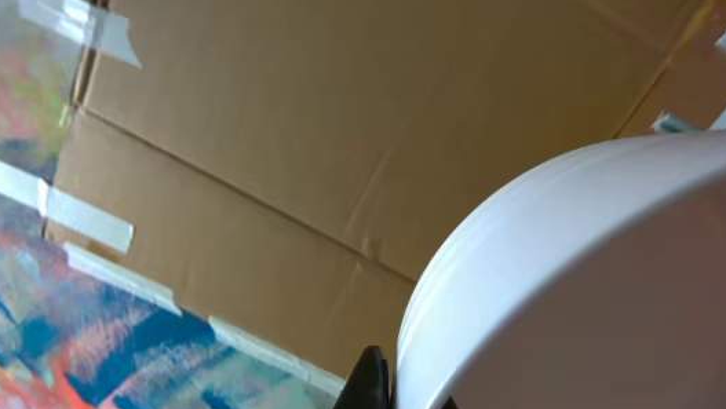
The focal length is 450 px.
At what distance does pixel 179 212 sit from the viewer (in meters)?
0.621

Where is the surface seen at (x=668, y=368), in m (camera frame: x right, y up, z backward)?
(0.080, -0.043, -0.110)

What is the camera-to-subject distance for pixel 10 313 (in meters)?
0.725

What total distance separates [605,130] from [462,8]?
0.213 meters

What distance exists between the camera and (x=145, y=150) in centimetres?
59.9

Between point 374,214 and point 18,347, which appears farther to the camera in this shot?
point 18,347

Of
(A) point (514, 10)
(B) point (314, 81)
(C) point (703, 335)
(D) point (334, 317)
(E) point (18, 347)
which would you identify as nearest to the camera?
(C) point (703, 335)

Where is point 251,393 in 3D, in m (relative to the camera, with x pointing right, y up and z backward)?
(-0.177, -0.301, -0.710)

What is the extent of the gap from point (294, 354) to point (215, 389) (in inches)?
6.20

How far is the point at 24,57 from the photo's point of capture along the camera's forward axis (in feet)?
1.918

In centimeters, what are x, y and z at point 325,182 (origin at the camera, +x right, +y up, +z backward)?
(-4.6, 2.8, -57.5)

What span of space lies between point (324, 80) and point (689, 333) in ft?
1.577

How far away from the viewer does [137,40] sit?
0.554 m

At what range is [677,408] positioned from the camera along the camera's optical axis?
115 mm

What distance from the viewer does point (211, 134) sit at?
578 mm

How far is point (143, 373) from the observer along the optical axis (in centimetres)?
72.9

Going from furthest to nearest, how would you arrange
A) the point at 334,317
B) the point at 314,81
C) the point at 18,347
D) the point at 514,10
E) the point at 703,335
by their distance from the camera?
the point at 18,347
the point at 334,317
the point at 314,81
the point at 514,10
the point at 703,335

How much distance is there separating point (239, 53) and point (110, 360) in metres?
0.536

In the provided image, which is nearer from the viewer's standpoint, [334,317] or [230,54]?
[230,54]

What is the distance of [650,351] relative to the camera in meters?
0.108

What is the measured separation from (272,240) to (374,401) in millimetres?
560

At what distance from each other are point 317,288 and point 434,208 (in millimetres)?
201

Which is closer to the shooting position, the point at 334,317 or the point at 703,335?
the point at 703,335
